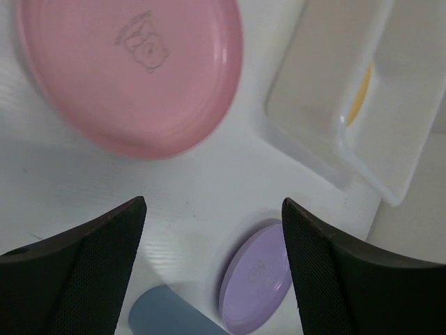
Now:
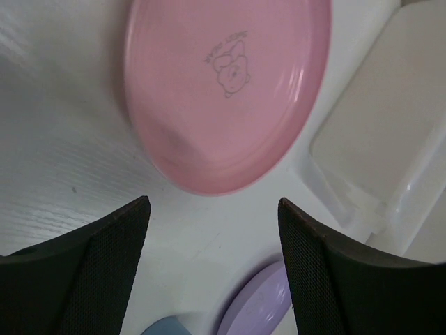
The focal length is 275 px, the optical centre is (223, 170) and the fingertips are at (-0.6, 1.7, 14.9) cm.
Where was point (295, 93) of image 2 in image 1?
[223, 57]
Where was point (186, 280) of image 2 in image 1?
[167, 250]
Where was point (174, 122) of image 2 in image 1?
[104, 102]
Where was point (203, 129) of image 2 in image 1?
[135, 104]
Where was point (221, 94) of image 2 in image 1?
[143, 70]
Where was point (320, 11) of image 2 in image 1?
out of view
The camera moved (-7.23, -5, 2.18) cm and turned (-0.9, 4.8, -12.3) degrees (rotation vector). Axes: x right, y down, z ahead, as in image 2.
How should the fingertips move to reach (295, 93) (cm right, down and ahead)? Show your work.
Same point in image 1: (223, 57)
Lens distortion: small
Corrected for the turn = (223, 57) rotated by (0.9, -4.8, 12.3) degrees = (225, 52)
Disparity in x = 225 - 295 = -70 px
Pixels from centre = 225 - 223 = 2 px
Depth = (focal length · move right - pixels from centre · move ahead) / disparity = (275 · (-7.23) - 2 · 2.18) / (-70) = (-1988.25 - 4.36) / (-70) = -1992.61 / (-70) = 28.5 cm
Right of the camera ≈ 7.6 cm
Down from the camera ≈ -7.9 cm
From the fingertips = (right, down, depth) - fingertips = (7.6, -7.9, 28.5) - (-0.6, 1.7, 14.9) = (8.2, -9.6, 13.6) cm
Between the fingers? no
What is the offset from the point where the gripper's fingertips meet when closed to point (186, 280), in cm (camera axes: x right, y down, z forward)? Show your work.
Same point in image 1: (167, 250)
Lens distortion: small
Corrected for the turn = (167, 250) rotated by (0.9, -4.8, 12.3) degrees = (127, 231)
Disparity in x = 127 - 186 = -59 px
Pixels from centre = 127 - 223 = -96 px
Depth = (focal length · move right - pixels from centre · move ahead) / disparity = (275 · (-7.23) - (-96) · 2.18) / (-59) = (-1988.25 - (-209.28)) / (-59) = -1778.97 / (-59) = 30.2 cm
Right of the camera = (x - centre x) · depth / focal length = (186 - 223) · 30.2 / 275 = -4.1 cm
Down from the camera = (y - centre y) · depth / focal length = (280 - 170) · 30.2 / 275 = 12.1 cm
From the fingertips = (right, down, depth) - fingertips = (-4.1, 12.1, 30.2) - (-0.6, 1.7, 14.9) = (-3.5, 10.4, 15.3) cm
Between the fingers? no
